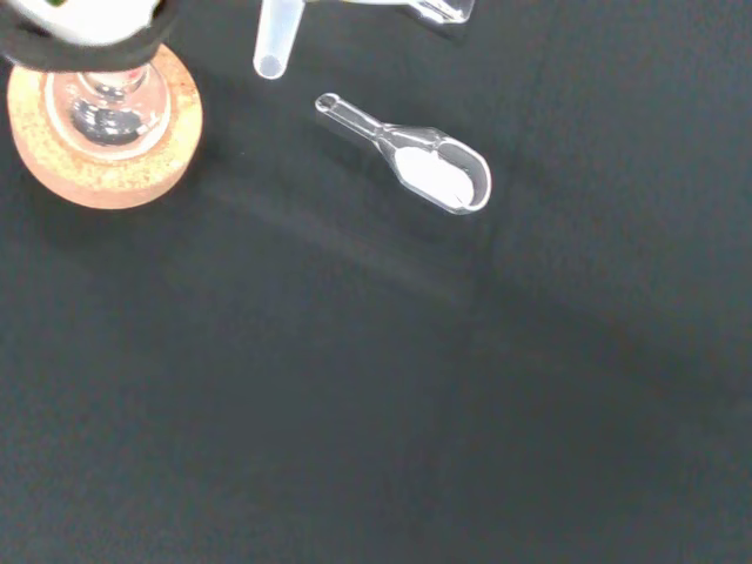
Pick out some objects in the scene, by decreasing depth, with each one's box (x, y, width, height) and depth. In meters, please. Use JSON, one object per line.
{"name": "white powder", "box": [395, 147, 80, 61], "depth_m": 0.394}
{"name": "clear glass scoop", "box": [315, 93, 177, 122], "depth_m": 0.394}
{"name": "round cork ring", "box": [8, 46, 195, 163], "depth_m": 0.304}
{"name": "round-bottom glass flask", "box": [45, 63, 127, 98], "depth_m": 0.303}

